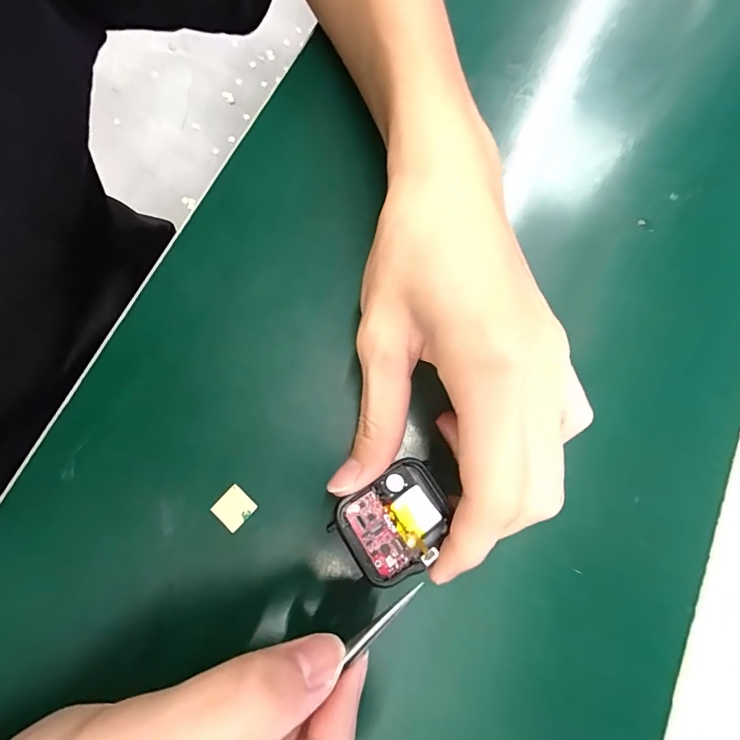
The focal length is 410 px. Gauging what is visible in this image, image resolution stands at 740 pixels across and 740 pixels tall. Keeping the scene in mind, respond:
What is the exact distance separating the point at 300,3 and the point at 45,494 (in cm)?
130.7

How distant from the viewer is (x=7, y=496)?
0.617 feet

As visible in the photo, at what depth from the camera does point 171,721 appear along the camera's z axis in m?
0.107

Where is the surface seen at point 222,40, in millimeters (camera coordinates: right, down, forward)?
(-435, -969, 1211)

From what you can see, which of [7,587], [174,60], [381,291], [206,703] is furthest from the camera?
[174,60]

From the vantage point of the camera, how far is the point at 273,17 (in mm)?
1117

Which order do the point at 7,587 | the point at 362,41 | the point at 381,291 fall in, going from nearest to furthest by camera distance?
the point at 381,291
the point at 7,587
the point at 362,41

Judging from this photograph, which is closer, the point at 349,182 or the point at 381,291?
the point at 381,291

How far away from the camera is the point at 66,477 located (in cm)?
19.2

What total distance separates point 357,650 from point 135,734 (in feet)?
0.209

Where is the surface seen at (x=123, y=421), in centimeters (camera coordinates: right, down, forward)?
(-12.1, 2.5, 20.2)

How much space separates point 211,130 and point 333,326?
1.228 meters

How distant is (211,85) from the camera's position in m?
1.182

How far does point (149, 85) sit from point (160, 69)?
0.241 feet

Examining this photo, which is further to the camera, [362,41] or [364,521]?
[362,41]

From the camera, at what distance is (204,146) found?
114.2cm

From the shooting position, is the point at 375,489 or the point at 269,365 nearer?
the point at 375,489

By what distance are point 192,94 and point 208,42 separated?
17.4 centimetres

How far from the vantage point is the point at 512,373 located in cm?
12.7

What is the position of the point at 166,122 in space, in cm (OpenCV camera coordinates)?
(-54.5, -66.3, 110.3)

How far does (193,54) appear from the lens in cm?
117.4

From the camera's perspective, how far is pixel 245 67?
1.214m

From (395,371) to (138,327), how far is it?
5.35 inches
